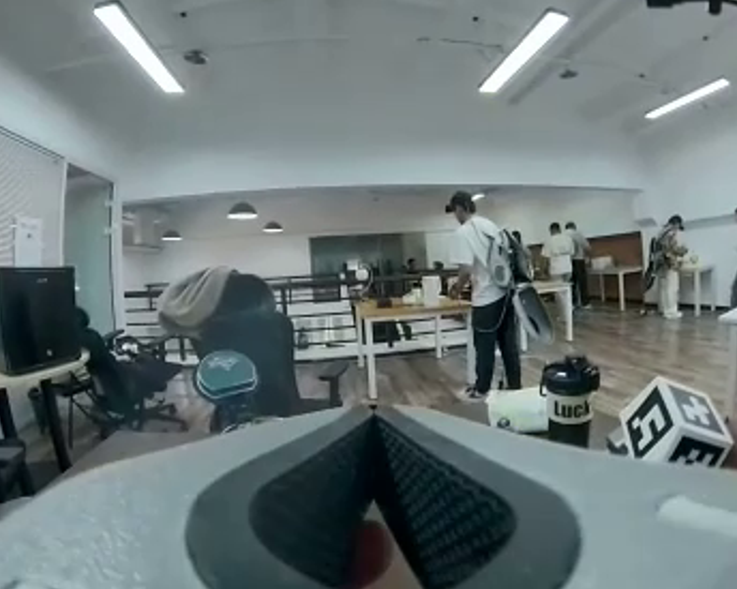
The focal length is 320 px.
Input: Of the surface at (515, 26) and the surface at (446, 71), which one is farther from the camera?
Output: surface at (446, 71)
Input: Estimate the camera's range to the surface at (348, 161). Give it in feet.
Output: 12
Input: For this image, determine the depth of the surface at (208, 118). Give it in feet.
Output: 11
